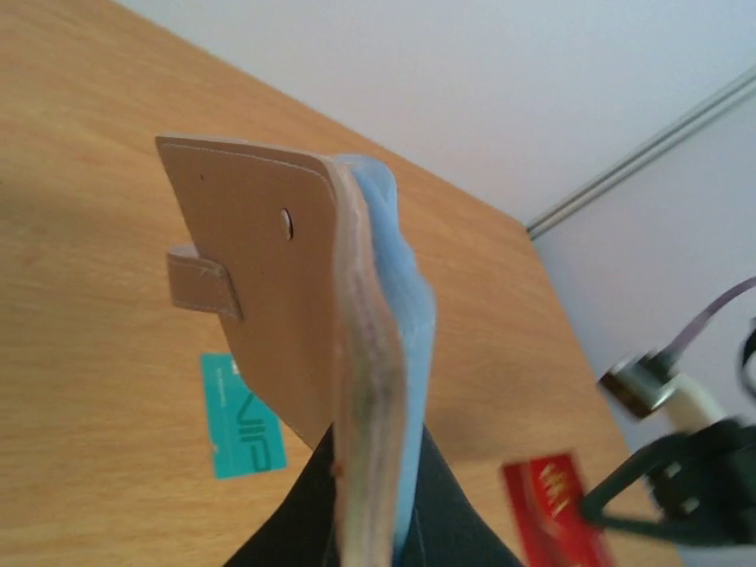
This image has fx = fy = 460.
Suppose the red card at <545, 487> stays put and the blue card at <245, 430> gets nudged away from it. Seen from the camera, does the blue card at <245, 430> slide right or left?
left
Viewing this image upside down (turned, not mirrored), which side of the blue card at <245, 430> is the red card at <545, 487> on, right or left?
left
